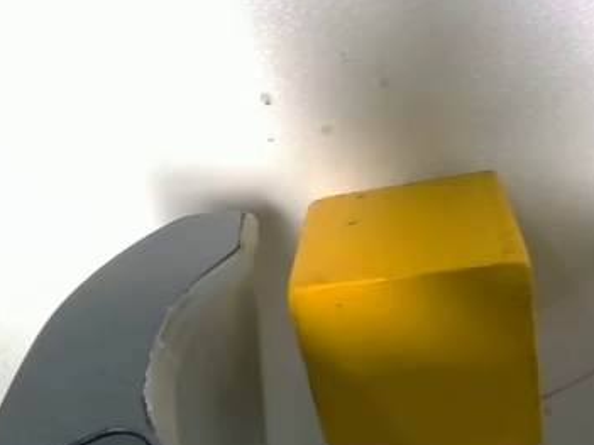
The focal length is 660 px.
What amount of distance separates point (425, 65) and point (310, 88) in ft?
0.076

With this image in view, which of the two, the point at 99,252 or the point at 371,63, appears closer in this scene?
the point at 371,63

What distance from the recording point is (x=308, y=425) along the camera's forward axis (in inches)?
6.98

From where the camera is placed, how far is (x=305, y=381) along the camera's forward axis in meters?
0.173

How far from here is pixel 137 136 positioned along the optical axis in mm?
149

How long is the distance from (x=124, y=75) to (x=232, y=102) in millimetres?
24

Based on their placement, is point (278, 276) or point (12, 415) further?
point (278, 276)

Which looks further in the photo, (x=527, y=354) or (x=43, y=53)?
(x=43, y=53)

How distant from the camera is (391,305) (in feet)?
0.381

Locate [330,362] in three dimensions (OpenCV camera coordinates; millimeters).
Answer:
(6, 26, 122)

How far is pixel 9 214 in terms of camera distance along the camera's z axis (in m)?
0.161

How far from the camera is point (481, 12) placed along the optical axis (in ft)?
0.431

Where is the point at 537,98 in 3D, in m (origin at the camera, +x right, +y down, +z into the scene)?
(0.047, -0.024, 0.137)

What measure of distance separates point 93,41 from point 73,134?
0.072ft

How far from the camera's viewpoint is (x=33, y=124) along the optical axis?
15.0 cm

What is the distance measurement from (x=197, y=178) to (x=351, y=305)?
53mm

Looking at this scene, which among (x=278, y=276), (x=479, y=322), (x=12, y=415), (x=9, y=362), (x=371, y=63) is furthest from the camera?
(x=9, y=362)

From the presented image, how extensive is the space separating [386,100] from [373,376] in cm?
5.6

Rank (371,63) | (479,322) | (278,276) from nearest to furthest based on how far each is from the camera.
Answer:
(479,322), (371,63), (278,276)

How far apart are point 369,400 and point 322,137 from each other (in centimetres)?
5.6

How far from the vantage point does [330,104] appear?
0.464 feet

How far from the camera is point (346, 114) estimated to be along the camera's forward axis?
0.142 m

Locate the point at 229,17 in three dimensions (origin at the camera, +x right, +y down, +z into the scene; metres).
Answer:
(-0.014, -0.041, 0.136)
